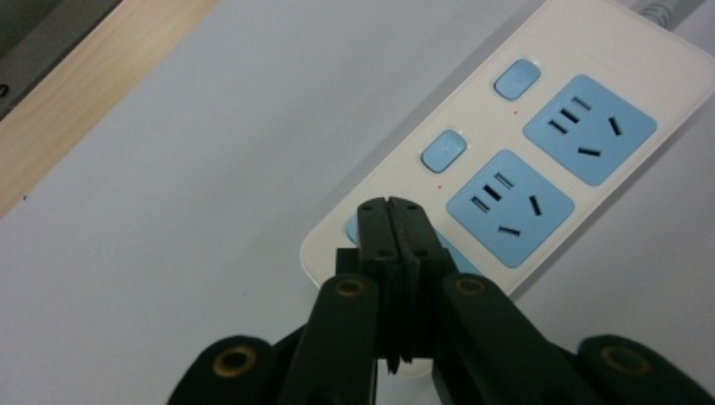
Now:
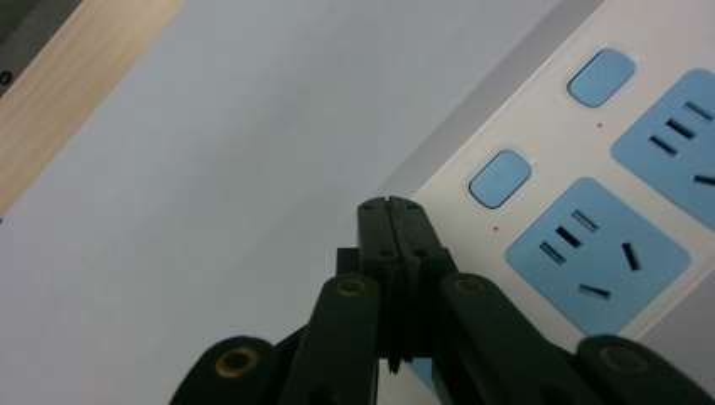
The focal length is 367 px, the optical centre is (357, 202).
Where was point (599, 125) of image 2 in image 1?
[515, 113]
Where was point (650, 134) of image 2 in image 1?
[549, 119]
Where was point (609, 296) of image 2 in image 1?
[519, 234]
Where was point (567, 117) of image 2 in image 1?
[493, 107]
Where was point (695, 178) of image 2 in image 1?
[578, 149]
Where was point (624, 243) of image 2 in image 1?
[531, 196]
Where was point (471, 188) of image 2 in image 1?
[422, 158]
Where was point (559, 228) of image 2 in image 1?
[485, 186]
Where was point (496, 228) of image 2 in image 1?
[440, 187]
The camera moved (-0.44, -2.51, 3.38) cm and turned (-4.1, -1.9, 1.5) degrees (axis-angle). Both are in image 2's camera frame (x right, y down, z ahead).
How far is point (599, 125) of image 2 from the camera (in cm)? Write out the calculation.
Same point in image 1: (515, 113)
Lens distortion: small
Corrected for the turn = (515, 113) rotated by (4.1, 1.9, -1.5) degrees = (530, 79)
Disparity in x = 530 - 599 = -69 px
Pixels from centre = 530 - 357 = 173 px
Depth = (focal length * move right - pixels from centre * move ahead) / disparity = (367 * (-0.44) - 173 * 3.38) / (-69) = (-161.48 - 584.74) / (-69) = -746.22 / (-69) = 10.8 cm
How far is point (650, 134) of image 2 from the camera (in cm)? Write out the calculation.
Same point in image 1: (549, 119)
Lens distortion: small
Corrected for the turn = (549, 119) rotated by (4.1, 1.9, -1.5) degrees = (566, 84)
Disparity in x = 566 - 650 = -84 px
Pixels from centre = 566 - 357 = 209 px
Depth = (focal length * move right - pixels from centre * move ahead) / disparity = (367 * (-0.44) - 209 * 3.38) / (-84) = (-161.48 - 706.42) / (-84) = -867.9 / (-84) = 10.3 cm
